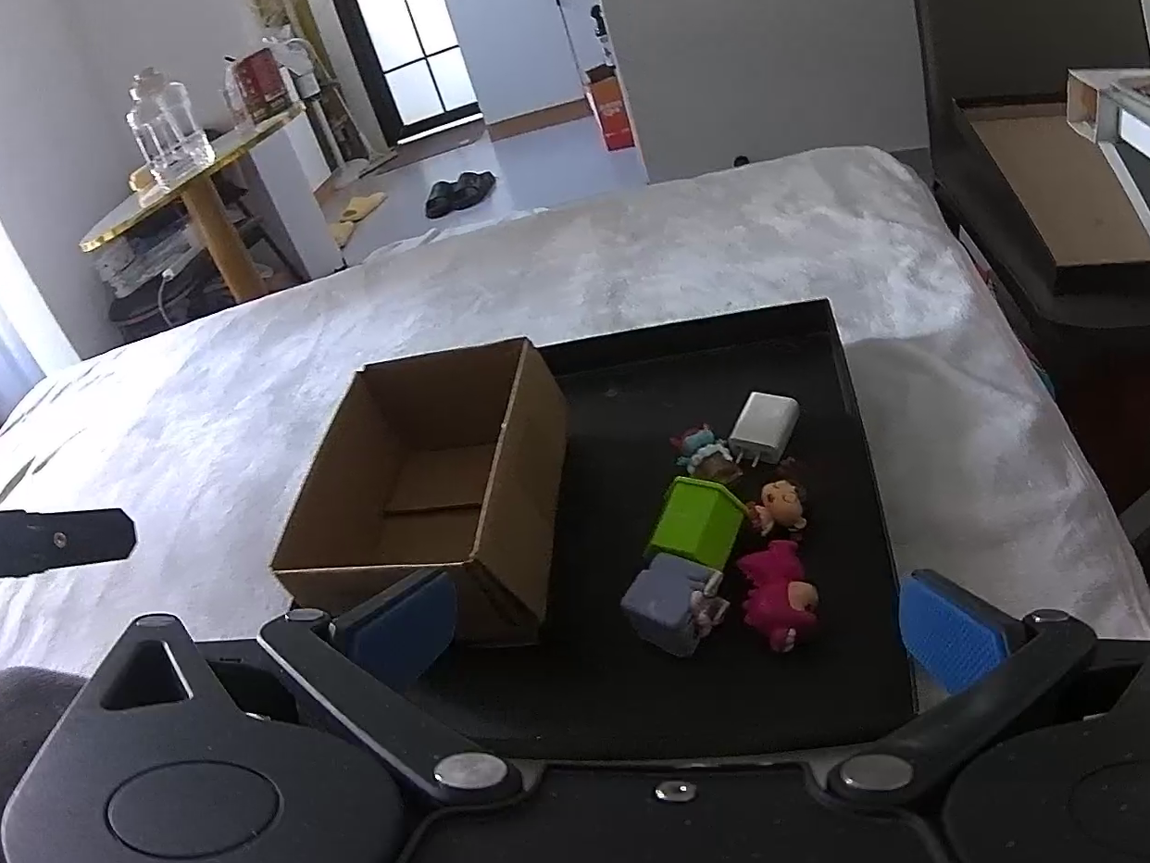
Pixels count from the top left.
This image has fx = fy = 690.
est. distance the grey cube @ (x=664, y=600) to the white charger @ (x=764, y=427):
14.9cm.
the green cube @ (x=696, y=524) grasp width:
4.6cm.
farther from lens, the black tray @ (x=870, y=538) or the white charger @ (x=764, y=427):
The white charger.
